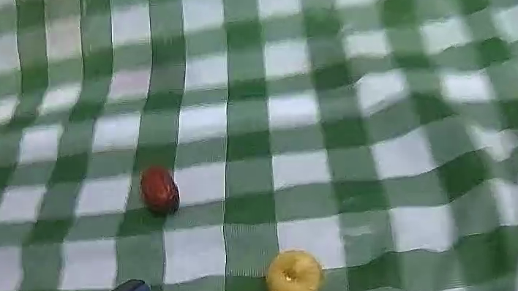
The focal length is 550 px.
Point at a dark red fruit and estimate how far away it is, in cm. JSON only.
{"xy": [161, 196], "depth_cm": 29.6}
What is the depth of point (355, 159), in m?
0.328
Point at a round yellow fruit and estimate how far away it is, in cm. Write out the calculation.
Position in the image: (295, 272)
Opposite edges: (265, 278), (322, 278)
Span in pixels = 322 - 265 = 57 px
Real span: about 2.6 cm
Distance from the camera = focal length * real span / span in pixels = 550 * 2.6 / 57 = 25.1 cm
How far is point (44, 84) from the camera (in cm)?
41.2
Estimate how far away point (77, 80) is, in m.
0.413
